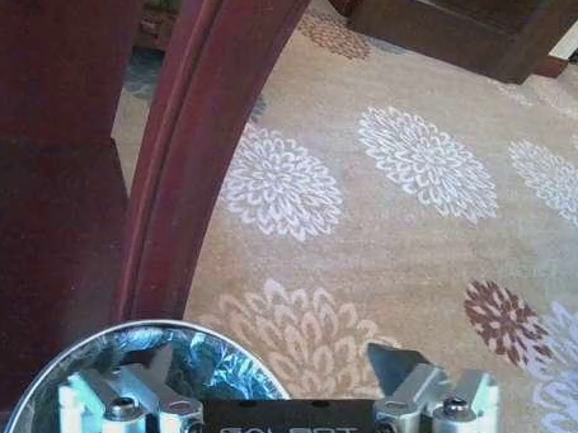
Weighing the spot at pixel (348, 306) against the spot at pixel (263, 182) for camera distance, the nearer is the spot at pixel (348, 306).
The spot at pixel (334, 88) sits 144.5 cm from the camera.
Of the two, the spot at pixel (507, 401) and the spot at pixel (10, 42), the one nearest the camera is the spot at pixel (10, 42).
